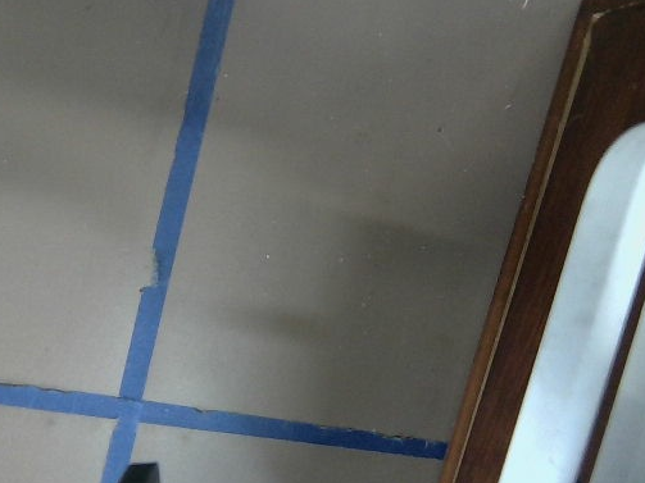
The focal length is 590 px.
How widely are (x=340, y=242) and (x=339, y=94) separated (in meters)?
0.066

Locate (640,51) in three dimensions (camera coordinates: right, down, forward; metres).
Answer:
(0.130, -0.077, 0.248)

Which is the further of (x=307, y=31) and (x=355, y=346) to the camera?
(x=355, y=346)

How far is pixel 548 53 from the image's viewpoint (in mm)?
288

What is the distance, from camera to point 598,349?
0.137 meters

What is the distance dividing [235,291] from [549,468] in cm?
15.6

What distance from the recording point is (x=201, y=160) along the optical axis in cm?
24.5

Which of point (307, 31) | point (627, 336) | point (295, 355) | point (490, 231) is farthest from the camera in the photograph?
point (490, 231)

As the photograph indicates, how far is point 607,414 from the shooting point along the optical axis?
0.623ft

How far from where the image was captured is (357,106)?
0.262 m

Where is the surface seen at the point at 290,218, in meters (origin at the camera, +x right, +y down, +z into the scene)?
(-0.014, -0.010, 0.261)

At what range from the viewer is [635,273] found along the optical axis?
0.140m

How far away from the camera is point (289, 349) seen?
0.888 ft

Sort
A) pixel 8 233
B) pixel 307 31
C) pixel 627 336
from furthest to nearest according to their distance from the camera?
pixel 307 31 → pixel 8 233 → pixel 627 336

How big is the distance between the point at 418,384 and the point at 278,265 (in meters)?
0.096

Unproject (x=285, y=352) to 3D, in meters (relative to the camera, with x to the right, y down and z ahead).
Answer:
(-0.017, 0.051, 0.270)

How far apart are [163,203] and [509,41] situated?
17.5 centimetres

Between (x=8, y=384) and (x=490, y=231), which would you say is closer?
(x=8, y=384)

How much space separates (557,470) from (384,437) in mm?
169

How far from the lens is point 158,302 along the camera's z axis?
0.816 feet

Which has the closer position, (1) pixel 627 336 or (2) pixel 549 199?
(1) pixel 627 336

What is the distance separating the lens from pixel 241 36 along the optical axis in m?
0.242

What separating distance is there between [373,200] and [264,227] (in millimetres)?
52
